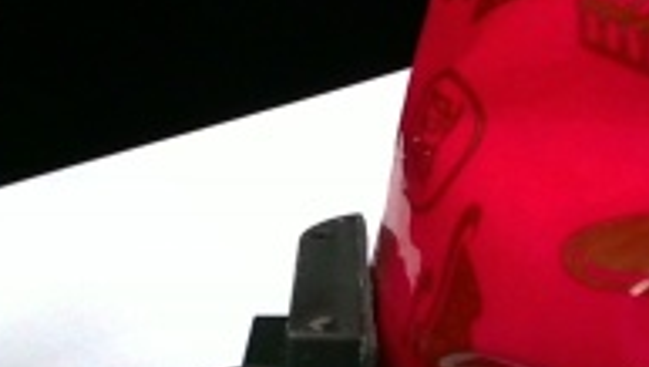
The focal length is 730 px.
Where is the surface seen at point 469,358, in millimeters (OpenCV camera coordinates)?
(12, 15, 60)

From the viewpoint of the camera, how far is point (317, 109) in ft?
1.49

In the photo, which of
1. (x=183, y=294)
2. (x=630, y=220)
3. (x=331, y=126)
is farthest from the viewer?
(x=331, y=126)

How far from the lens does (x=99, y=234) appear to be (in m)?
0.35

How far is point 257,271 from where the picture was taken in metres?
0.32

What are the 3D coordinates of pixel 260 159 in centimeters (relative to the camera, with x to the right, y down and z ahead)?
(-3.4, -1.2, 40.1)

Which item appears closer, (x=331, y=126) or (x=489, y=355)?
(x=489, y=355)

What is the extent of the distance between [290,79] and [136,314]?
572mm

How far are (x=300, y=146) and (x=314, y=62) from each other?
44.0cm

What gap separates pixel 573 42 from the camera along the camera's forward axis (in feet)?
0.18

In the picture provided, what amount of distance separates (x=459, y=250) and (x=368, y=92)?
416 mm

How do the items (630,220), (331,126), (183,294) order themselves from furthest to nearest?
1. (331,126)
2. (183,294)
3. (630,220)

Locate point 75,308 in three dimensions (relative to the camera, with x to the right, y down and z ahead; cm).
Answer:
(-10.3, 5.2, 30.2)

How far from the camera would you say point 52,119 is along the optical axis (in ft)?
2.54

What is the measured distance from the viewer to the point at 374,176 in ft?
1.25

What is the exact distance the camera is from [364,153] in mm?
401

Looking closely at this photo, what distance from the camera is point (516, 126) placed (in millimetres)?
58

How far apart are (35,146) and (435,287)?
789 millimetres

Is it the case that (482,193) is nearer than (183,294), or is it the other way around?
(482,193)

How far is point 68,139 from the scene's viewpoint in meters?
0.79

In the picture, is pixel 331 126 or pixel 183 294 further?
pixel 331 126

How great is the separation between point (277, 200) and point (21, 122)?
50.0 centimetres
